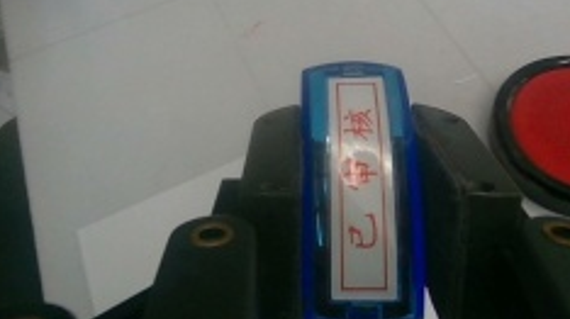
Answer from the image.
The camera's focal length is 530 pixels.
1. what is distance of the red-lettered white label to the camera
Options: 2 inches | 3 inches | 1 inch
3 inches
